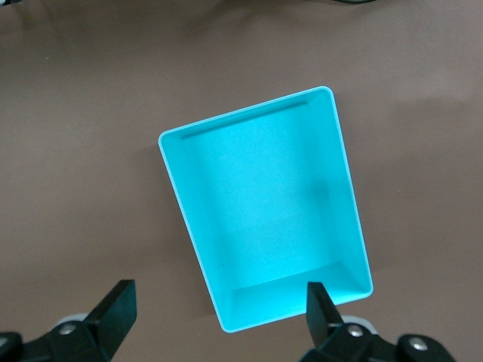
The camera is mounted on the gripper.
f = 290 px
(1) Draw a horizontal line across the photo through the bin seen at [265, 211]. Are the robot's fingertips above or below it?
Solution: below
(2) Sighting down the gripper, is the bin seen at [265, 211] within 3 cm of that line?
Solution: no
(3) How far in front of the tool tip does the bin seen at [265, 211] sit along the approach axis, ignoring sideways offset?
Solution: 348 mm
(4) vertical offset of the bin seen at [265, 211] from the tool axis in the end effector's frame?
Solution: 32 mm down
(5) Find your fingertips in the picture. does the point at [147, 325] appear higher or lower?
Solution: lower
